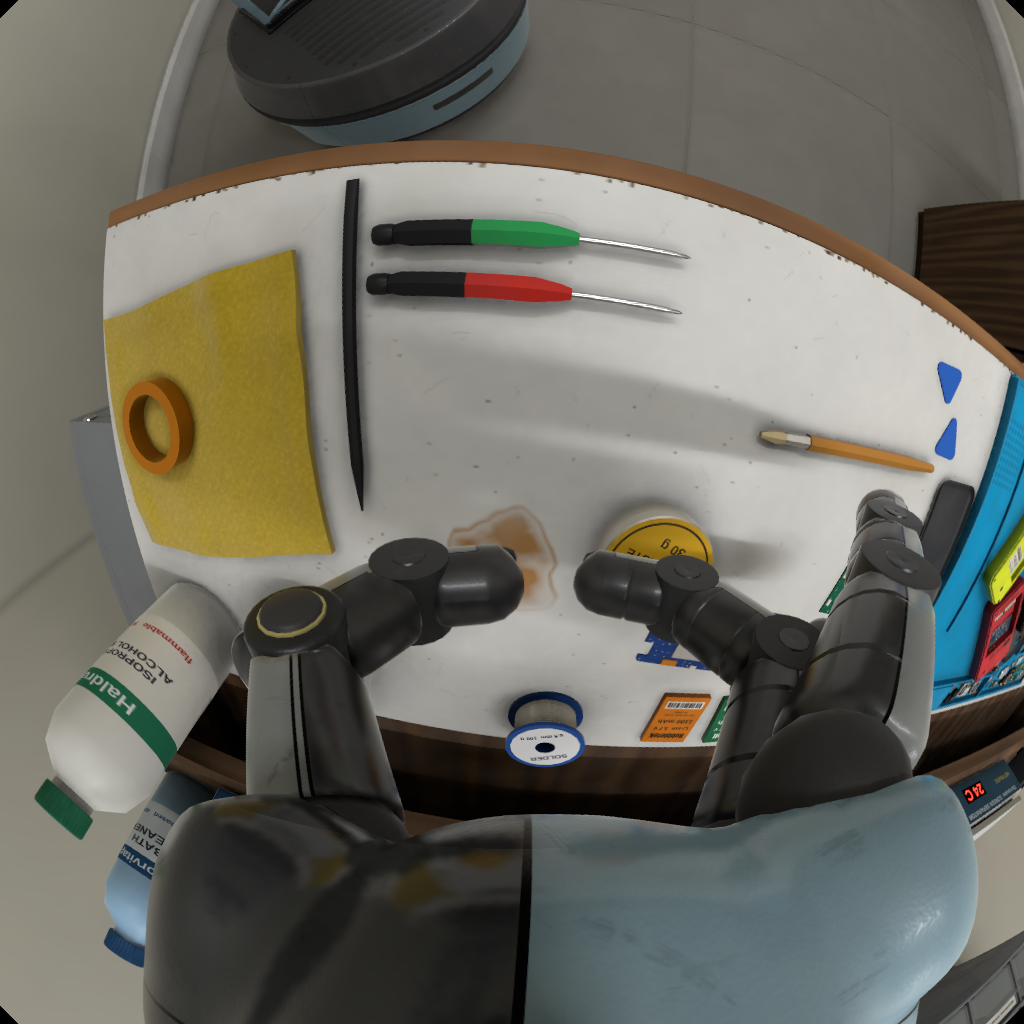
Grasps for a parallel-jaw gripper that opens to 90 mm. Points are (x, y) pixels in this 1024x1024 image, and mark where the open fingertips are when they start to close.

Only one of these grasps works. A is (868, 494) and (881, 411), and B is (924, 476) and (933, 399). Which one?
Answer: A

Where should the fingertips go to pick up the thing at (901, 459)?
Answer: [[851, 478], [865, 423]]

